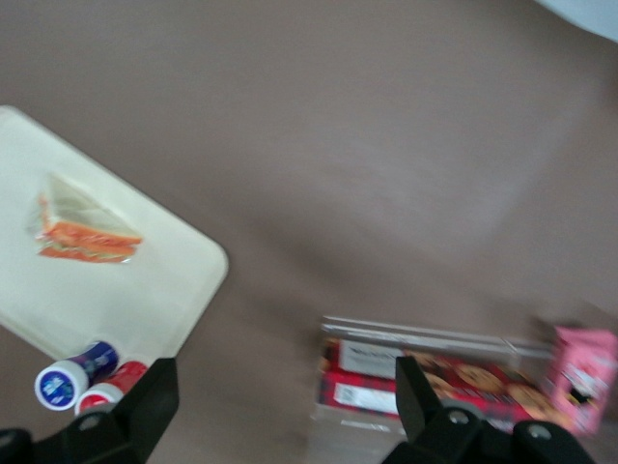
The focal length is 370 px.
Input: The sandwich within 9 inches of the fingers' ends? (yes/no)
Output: No.
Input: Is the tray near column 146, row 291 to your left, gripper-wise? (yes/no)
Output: Yes.
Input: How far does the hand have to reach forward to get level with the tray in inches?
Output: 13.3 inches.
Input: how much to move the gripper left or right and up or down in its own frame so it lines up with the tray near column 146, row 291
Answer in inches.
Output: 8.6 inches left / 2.8 inches down.
